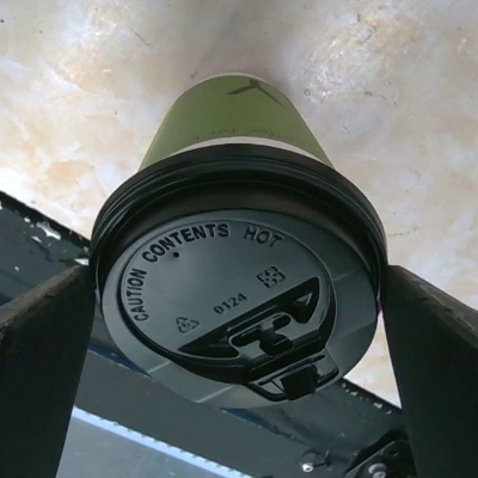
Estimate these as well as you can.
Prompt: Does the black lid at pixel <238, 237> measure less than 7 inches from side to side? True or false?
Response: true

Prompt: How far away from the viewer does the black lid at pixel <238, 237> sit? A rough figure will do.
Response: 5 inches

